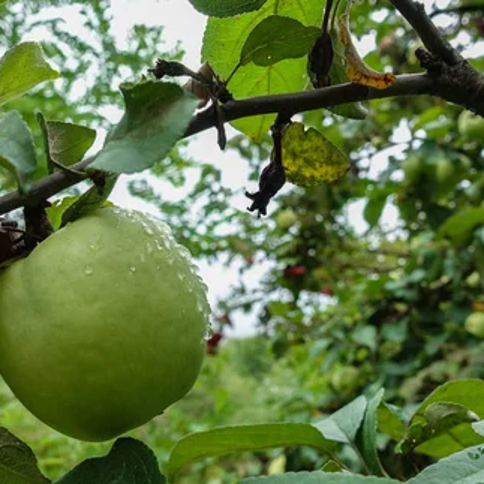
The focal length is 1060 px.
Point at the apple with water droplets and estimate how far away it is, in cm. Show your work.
Position in the image: (99, 325)
Opposite edges: (33, 412), (168, 230)
Span in the image = √((168 - 33)² + (412 - 230)²) = 227 px
True span ≈ 6.9 cm
Depth = focal length · true span / span in the image = 1060 · 6.9 / 227 = 32.2 cm
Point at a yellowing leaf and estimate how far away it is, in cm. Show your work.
Position in the image: (310, 158)
Opposite edges: (283, 137), (340, 177)
Span in the image = √((340 - 283)² + (177 - 137)²) = 70 px
True span ≈ 2.7 cm
Depth = focal length · true span / span in the image = 1060 · 2.7 / 70 = 40.9 cm
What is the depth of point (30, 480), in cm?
35.8
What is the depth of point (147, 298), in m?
0.32
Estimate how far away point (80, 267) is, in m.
0.32
